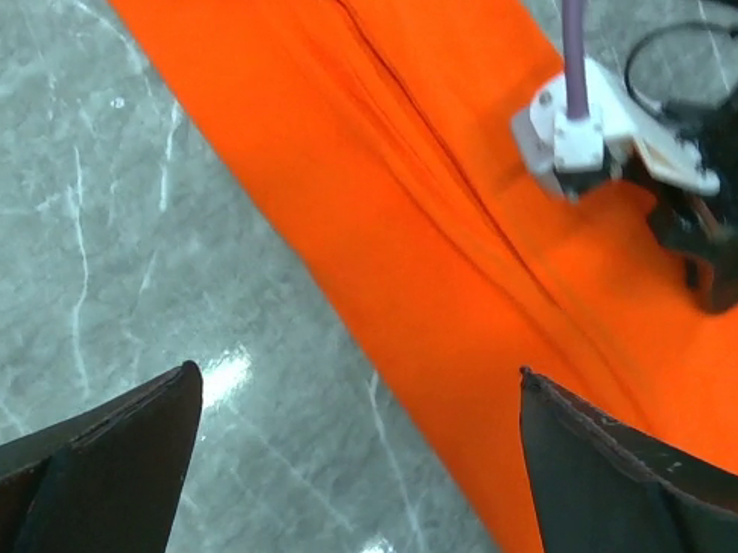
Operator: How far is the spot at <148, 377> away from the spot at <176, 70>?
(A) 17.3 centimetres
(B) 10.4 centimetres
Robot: A
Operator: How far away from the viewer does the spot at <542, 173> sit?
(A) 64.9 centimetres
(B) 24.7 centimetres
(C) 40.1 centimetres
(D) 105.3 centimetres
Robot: B
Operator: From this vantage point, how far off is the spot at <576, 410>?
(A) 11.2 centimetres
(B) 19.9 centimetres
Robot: A
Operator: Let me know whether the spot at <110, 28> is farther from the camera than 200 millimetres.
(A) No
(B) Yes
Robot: B
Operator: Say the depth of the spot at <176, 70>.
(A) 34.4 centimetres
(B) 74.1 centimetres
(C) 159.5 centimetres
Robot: A
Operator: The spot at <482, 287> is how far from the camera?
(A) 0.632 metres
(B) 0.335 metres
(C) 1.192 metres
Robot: B
